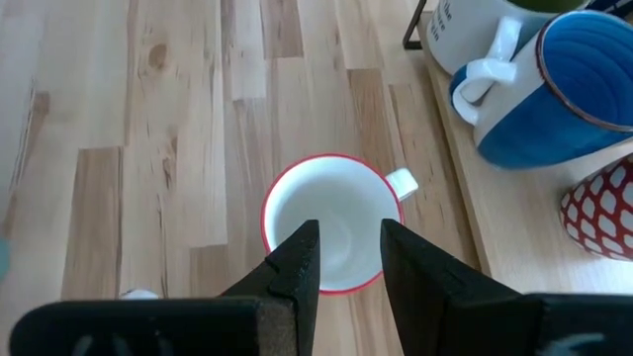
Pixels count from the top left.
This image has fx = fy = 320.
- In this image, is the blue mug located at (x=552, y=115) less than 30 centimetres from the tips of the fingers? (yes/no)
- Yes
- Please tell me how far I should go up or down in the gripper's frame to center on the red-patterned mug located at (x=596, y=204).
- 4.1 centimetres down
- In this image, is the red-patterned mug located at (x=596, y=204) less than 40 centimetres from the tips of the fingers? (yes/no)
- Yes
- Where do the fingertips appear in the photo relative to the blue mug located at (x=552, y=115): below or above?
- Below
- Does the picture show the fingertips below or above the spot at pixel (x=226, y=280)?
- Above
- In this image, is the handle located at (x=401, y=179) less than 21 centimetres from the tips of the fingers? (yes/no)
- Yes
